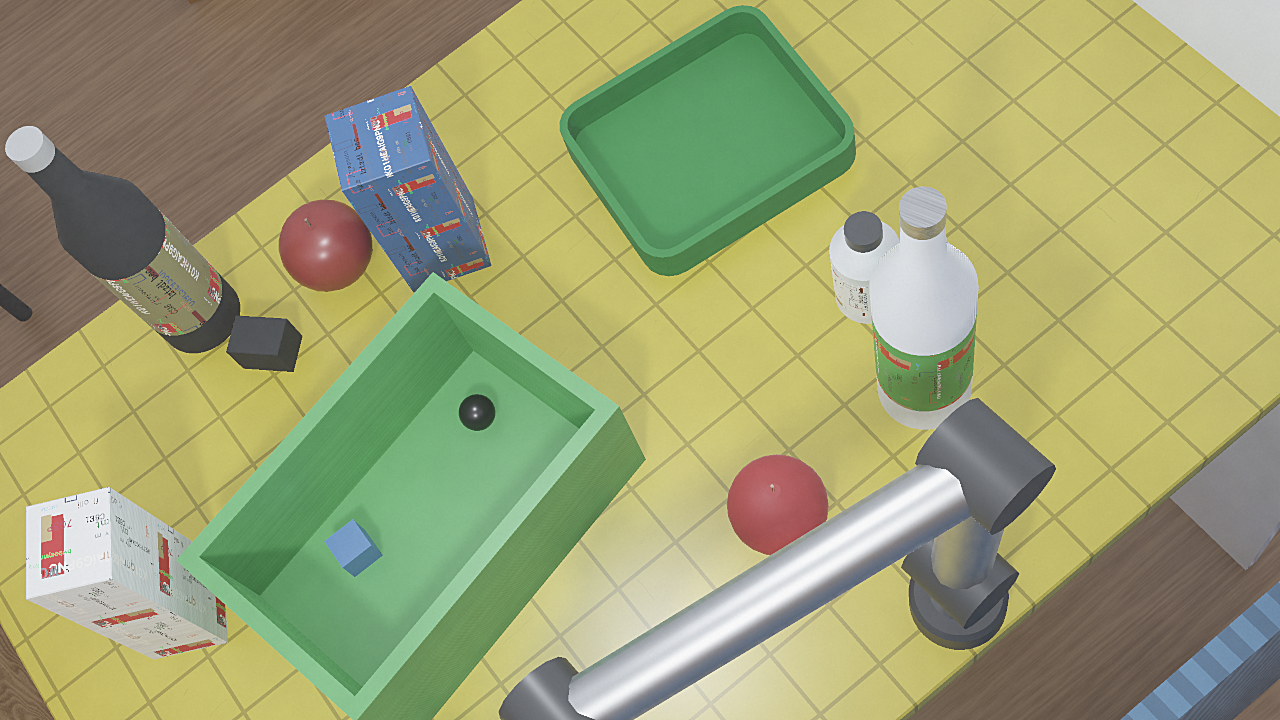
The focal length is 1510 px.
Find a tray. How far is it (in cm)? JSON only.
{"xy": [708, 139], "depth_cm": 136.6}
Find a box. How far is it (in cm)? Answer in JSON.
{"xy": [119, 574], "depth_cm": 109.1}
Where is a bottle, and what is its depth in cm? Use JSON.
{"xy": [130, 247], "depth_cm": 121.1}
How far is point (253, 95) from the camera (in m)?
2.64
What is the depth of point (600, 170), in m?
1.37
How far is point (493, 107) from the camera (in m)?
1.43
